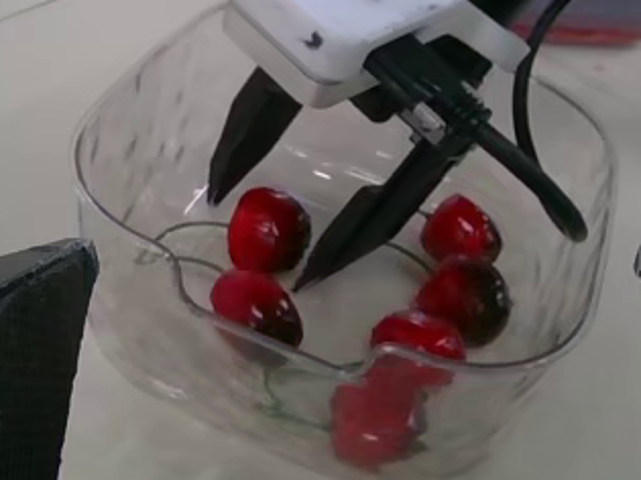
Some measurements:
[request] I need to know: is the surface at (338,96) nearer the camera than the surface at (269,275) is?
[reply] Yes.
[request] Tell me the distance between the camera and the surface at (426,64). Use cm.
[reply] Its depth is about 19.9 cm.
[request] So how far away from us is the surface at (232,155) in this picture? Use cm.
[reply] 28.5 cm or so.
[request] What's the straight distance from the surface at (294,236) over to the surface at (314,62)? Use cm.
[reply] roughly 10.6 cm
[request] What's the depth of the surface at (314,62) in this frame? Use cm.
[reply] I'd estimate 19.3 cm.
